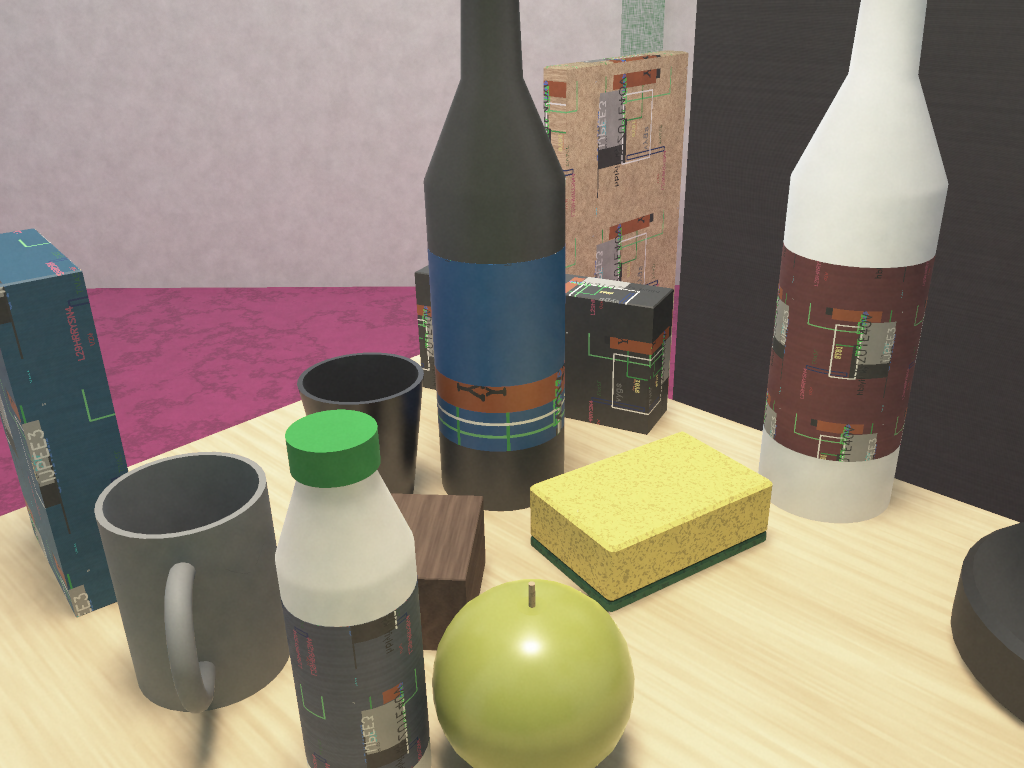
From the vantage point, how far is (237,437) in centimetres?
61.6

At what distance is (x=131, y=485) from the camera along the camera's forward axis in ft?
1.304

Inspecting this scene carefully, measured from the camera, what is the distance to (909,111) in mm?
430

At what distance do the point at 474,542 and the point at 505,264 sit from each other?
14.2 centimetres

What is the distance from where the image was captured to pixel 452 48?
3.431 m

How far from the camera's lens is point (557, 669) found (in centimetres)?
31.7

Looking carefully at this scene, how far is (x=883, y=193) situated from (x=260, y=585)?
33.8cm

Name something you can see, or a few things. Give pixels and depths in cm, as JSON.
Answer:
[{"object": "box", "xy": [57, 411], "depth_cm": 40.8}, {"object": "sponge", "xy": [648, 518], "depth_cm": 44.8}]

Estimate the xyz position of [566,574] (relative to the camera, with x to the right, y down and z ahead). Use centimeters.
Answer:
(2.8, 9.9, 46.8)

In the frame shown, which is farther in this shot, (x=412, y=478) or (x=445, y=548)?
(x=412, y=478)

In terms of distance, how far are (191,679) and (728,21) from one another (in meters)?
0.785

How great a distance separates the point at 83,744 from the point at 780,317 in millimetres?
392

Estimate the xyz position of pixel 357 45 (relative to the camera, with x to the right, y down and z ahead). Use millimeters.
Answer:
(-590, -1292, 3440)

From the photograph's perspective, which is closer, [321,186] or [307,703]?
[307,703]

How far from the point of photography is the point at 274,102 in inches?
139.45

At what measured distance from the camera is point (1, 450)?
8.490ft

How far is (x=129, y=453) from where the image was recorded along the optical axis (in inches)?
100.65

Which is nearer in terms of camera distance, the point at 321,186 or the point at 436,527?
the point at 436,527
